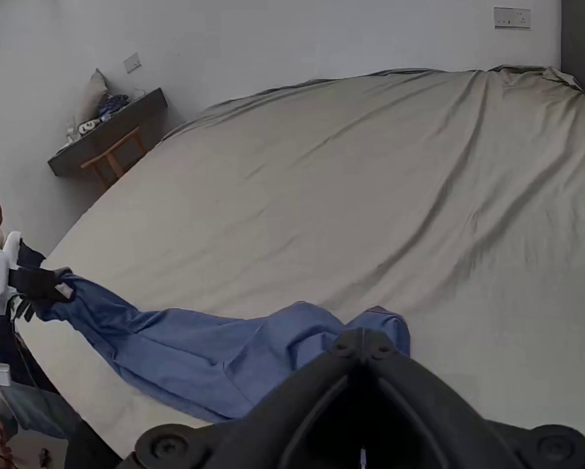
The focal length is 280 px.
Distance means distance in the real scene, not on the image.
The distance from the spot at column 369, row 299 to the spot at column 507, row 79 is 1.091 m.
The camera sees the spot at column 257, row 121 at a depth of 1.039 m.
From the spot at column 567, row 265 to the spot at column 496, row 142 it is 0.361 m.
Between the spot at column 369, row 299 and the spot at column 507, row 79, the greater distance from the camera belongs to the spot at column 507, row 79.
